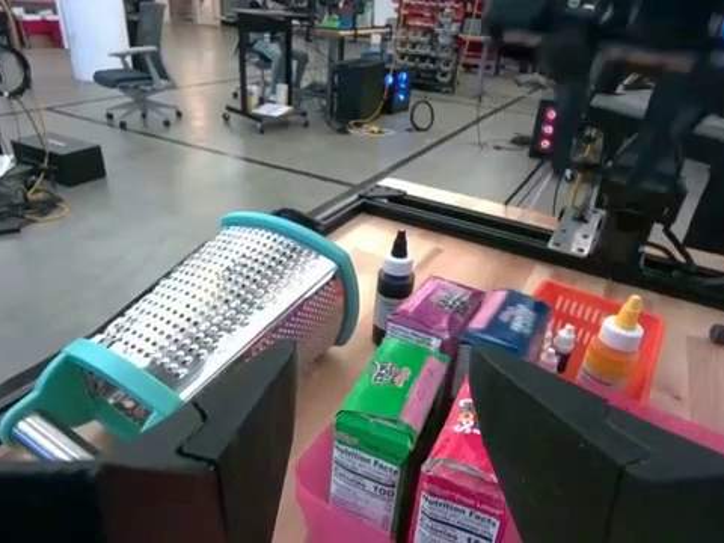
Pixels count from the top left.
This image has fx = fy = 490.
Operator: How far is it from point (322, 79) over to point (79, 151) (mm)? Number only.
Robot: 2902
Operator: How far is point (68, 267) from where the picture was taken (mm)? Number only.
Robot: 2189
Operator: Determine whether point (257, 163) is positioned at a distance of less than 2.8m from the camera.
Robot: no
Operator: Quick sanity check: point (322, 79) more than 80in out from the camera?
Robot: yes
